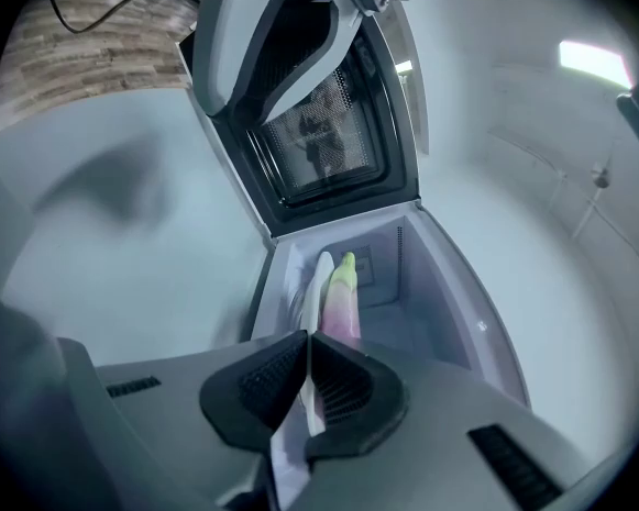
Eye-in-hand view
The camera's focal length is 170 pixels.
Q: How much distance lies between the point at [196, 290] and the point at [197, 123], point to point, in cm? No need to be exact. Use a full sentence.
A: As the crow flies, the point at [196, 290] to the point at [197, 123] is 22 centimeters.
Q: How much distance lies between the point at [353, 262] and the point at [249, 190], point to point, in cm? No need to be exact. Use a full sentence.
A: As the crow flies, the point at [353, 262] to the point at [249, 190] is 18 centimeters.
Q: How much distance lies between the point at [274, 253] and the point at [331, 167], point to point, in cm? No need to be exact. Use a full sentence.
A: As the crow flies, the point at [274, 253] to the point at [331, 167] is 17 centimeters.
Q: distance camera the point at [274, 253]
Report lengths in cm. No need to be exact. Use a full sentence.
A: The estimated depth of the point at [274, 253] from the camera is 28 centimeters.
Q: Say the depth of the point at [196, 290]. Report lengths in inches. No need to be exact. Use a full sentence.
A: In camera coordinates, the point at [196, 290] has a depth of 6 inches.
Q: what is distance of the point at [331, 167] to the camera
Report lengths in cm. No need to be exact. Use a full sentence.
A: Along the camera's viewing axis, the point at [331, 167] is 21 centimeters out.
